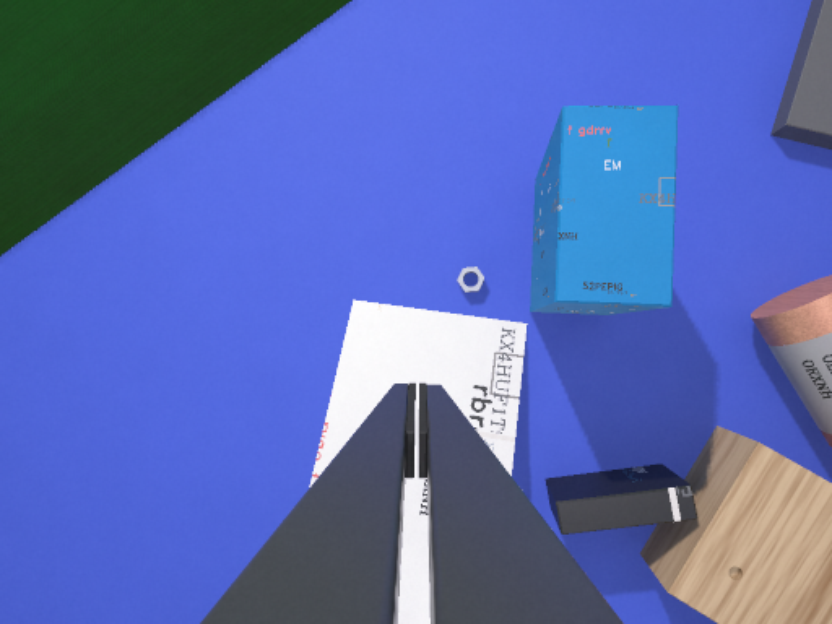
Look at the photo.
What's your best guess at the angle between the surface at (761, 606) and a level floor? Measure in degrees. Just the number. 0
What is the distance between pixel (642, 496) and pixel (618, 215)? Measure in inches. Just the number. 5
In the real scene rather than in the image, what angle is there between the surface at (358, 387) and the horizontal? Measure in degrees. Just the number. 20
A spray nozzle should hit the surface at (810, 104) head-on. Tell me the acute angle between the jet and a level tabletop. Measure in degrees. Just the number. 90
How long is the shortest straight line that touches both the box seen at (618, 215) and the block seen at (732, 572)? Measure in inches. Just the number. 3
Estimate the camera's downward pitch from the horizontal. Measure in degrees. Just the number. 83
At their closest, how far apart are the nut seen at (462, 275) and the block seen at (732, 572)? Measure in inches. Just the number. 6
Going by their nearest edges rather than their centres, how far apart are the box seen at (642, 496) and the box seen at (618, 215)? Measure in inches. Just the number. 3
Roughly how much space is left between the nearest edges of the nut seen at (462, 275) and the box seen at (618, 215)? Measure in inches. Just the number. 1
